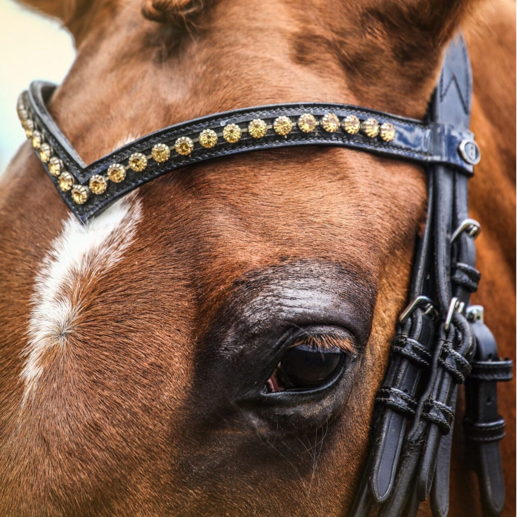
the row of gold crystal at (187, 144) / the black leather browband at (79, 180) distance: 2.4in
